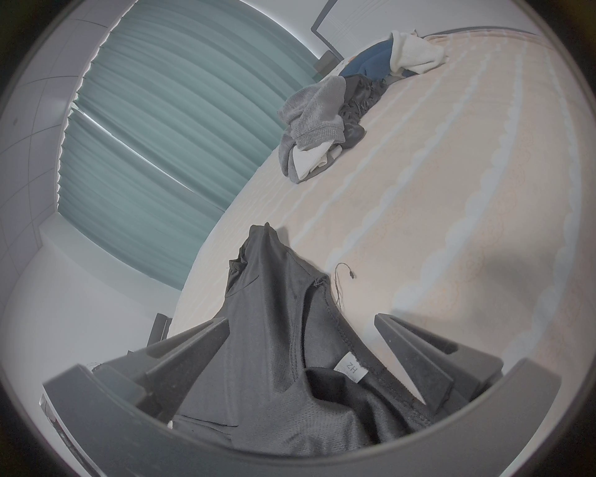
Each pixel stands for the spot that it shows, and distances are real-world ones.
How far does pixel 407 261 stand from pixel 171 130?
1815mm

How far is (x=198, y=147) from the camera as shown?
46.62 inches

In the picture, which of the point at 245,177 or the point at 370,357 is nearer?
the point at 370,357

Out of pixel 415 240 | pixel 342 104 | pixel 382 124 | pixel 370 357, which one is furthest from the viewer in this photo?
pixel 342 104

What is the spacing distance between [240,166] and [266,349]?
5.018 ft

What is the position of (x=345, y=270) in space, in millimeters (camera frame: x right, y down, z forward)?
(44, 29, 145)

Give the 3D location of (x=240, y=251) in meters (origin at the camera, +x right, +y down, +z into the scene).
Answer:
(-0.127, 0.029, 0.343)

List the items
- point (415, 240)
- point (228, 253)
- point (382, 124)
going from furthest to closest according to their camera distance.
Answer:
point (228, 253) > point (382, 124) > point (415, 240)

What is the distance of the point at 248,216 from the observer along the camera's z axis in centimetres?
52.6

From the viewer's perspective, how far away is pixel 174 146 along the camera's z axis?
111.9 cm

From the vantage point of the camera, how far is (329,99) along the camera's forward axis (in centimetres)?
23.7

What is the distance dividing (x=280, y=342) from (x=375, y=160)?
0.238 meters

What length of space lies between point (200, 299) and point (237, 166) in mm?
1246

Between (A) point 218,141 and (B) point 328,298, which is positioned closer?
(B) point 328,298

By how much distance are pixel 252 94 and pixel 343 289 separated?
5.291ft

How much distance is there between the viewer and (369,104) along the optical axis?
28.1 cm

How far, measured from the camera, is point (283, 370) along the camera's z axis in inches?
4.53

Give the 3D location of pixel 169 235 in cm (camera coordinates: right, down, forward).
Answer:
(-151.7, -4.1, 159.0)

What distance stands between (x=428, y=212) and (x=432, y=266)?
0.154ft

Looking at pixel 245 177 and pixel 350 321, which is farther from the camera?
pixel 245 177

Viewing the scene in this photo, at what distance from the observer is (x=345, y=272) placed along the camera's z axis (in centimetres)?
14.4

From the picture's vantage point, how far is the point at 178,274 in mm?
1931

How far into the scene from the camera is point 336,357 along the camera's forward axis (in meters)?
0.101
